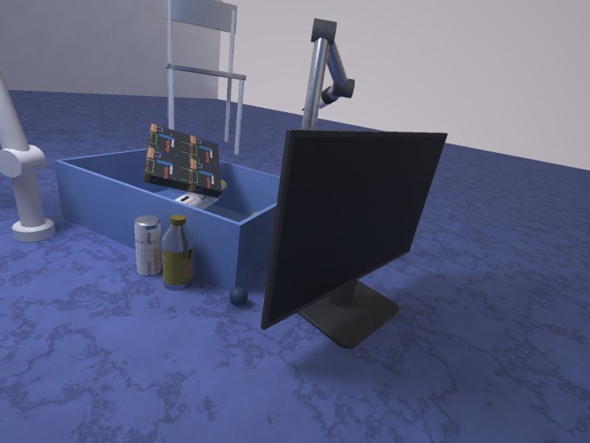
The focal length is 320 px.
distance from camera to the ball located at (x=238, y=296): 66.1 cm
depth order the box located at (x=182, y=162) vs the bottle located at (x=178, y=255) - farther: the box
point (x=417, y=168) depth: 70.2 cm
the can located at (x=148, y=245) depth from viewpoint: 69.6 cm
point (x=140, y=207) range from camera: 76.7 cm
